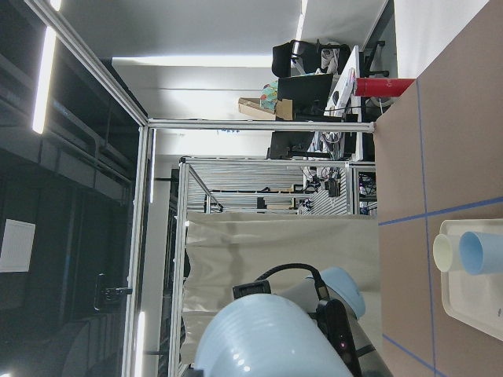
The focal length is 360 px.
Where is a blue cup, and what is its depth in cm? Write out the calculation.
Position in the image: (481, 249)
Endpoints: (480, 232), (480, 273)
Size in the image = 273 − 232 = 41 px
Physical size ≈ 6.9 cm
Depth = focal length × physical size ÷ size in the image = 360 × 6.9 ÷ 41 = 60.6 cm
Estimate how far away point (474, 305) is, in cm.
75.8
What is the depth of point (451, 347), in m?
0.844
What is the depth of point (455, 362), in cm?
82.8
